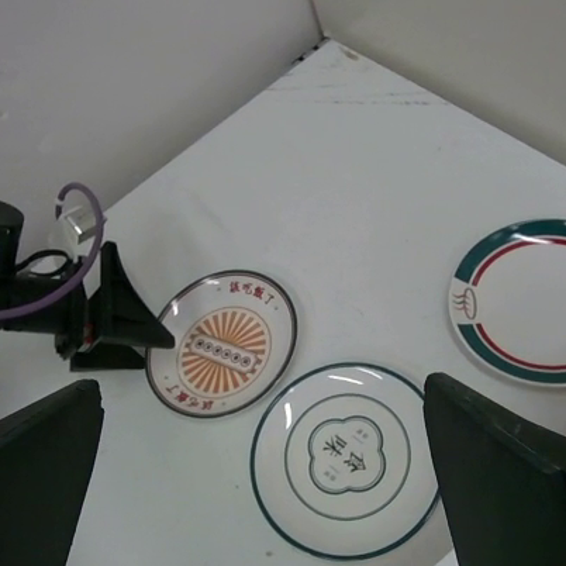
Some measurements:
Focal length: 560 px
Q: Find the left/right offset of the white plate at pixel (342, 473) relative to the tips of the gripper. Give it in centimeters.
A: right by 6.2
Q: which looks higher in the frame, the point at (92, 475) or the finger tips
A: the finger tips
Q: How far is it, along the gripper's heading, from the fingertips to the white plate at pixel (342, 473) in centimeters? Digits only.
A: 13.4
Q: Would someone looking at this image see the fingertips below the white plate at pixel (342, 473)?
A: no
